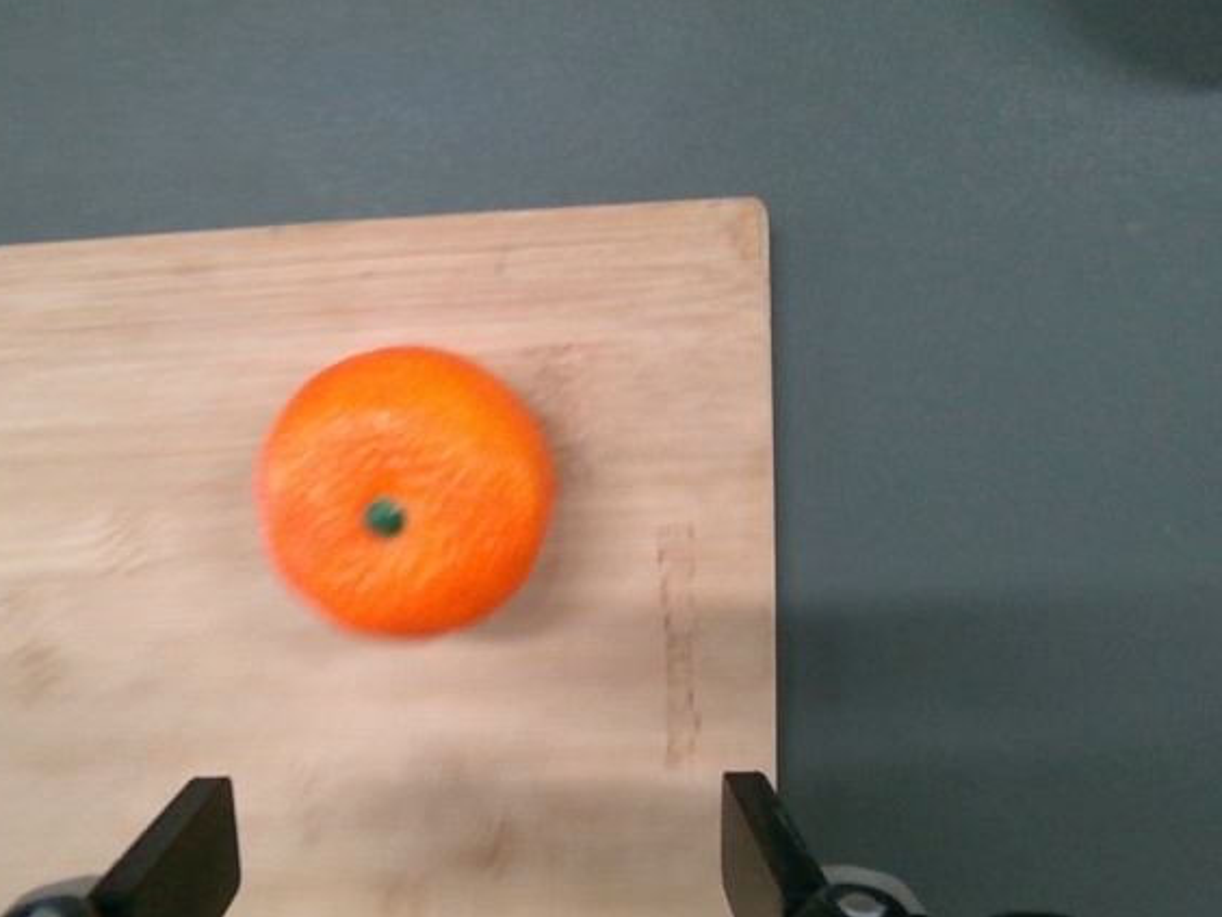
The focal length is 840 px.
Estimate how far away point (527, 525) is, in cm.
18.1
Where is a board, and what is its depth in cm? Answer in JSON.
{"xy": [477, 807], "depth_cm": 24.2}
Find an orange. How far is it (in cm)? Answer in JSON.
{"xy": [406, 486], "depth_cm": 17.5}
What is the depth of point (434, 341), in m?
0.223
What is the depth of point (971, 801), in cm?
24.8
